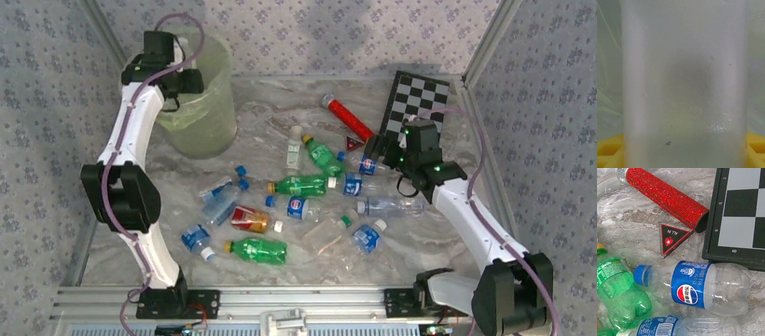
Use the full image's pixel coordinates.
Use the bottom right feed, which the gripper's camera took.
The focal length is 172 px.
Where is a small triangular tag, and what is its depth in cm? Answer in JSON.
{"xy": [673, 236], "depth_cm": 28.5}
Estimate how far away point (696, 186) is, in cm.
30.4
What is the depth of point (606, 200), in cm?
38.6
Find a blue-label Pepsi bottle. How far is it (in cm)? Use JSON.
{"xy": [697, 287], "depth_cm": 19.3}
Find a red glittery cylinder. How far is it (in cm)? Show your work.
Location: (664, 197)
Endpoints: (656, 203), (668, 184)
Apparent span = √((668 - 656)² + (203 - 184)²) = 22 px
Actual span ≈ 3.8 cm
Distance = focal length × actual span / apparent span = 172 × 3.8 / 22 = 29.7 cm
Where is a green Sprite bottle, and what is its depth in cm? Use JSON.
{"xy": [616, 287], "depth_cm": 23.9}
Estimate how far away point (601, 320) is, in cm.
30.2
